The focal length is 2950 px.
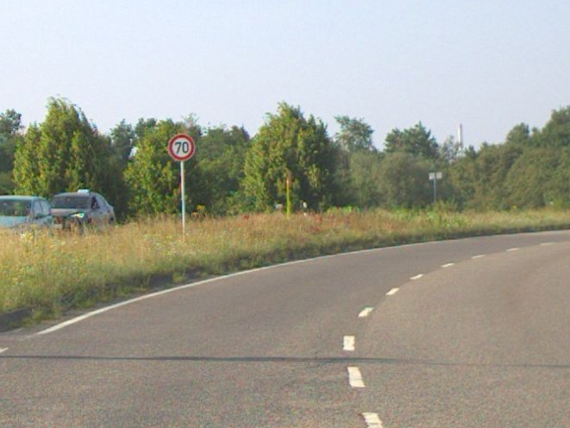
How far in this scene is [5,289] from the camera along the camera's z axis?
35.8m

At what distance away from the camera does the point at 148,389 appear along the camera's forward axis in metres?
23.5

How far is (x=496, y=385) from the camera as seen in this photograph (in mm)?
24504

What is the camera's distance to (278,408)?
848 inches

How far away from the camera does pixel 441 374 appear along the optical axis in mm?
25718

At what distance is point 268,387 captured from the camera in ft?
78.9

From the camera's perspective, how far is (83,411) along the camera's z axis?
2090cm

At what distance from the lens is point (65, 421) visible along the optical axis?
65.7 feet

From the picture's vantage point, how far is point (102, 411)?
68.6 ft
